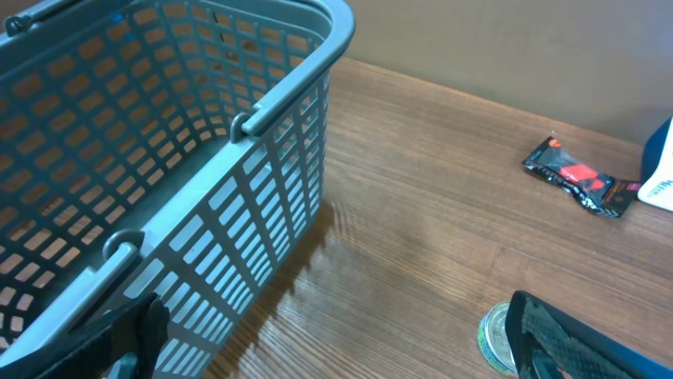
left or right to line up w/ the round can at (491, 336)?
right

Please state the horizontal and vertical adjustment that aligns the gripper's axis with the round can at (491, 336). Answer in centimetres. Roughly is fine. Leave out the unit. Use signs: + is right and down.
17, 23

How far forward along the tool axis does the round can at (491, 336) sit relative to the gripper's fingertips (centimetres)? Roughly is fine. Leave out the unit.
19

